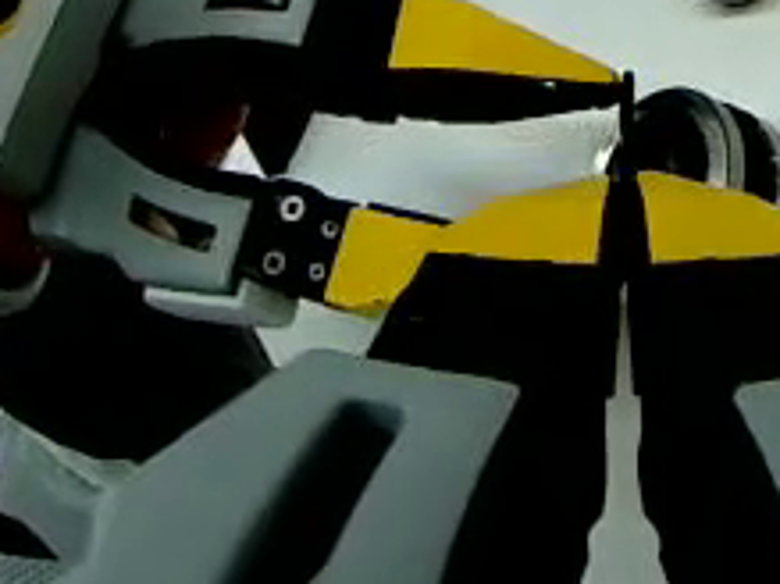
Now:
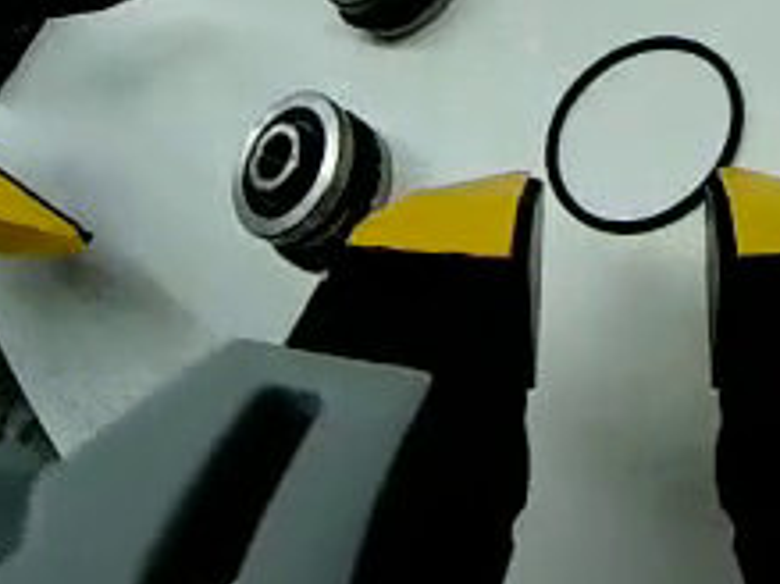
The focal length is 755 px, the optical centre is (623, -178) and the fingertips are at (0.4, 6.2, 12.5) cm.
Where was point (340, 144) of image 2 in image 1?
[725, 144]
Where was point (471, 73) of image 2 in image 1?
out of view
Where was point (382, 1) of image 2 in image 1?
out of view
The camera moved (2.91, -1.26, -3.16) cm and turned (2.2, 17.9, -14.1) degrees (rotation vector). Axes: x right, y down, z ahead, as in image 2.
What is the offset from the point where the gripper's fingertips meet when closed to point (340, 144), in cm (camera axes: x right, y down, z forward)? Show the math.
Same point in image 1: (725, 144)
Lens distortion: too large to triangulate
Estimated depth ≈ 15.5 cm
Right of the camera ≈ -6.6 cm
Down from the camera ≈ 7.5 cm
Offset = (right, down, depth) − fingertips = (-6.6, 7.5, 15.5) − (0.4, 6.2, 12.5) = (-7.0, 1.3, 3.0) cm
Is that point where the fingertips would close? no
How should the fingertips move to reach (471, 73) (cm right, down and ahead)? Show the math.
Same point in image 1: out of view, so can't triangulate
Estimated depth ≈ 17.7 cm
Right of the camera ≈ -3.7 cm
Down from the camera ≈ 6.2 cm
Offset = (right, down, depth) − fingertips = (-3.7, 6.2, 17.7) − (0.4, 6.2, 12.5) = (-4.1, 0.0, 5.2) cm
Is that point where the fingertips would close? no
